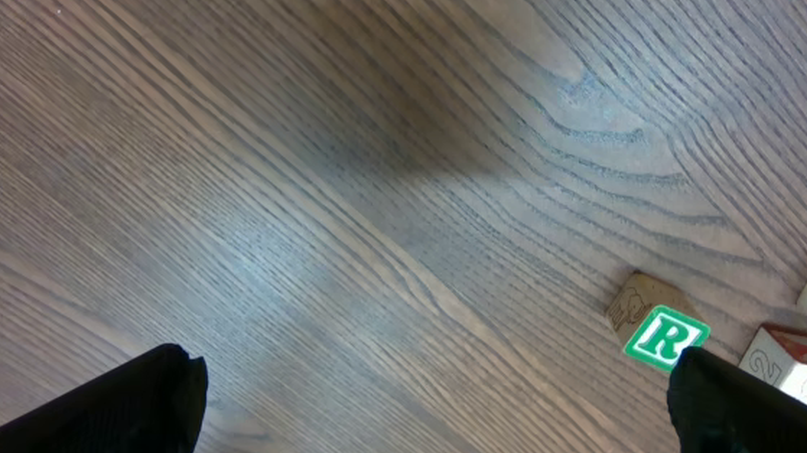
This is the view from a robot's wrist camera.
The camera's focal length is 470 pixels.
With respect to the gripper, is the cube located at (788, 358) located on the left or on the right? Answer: right
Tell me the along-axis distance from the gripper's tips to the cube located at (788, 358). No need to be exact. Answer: 0.10 m
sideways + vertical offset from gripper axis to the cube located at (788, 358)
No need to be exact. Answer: right 0.18 m, then down 0.09 m
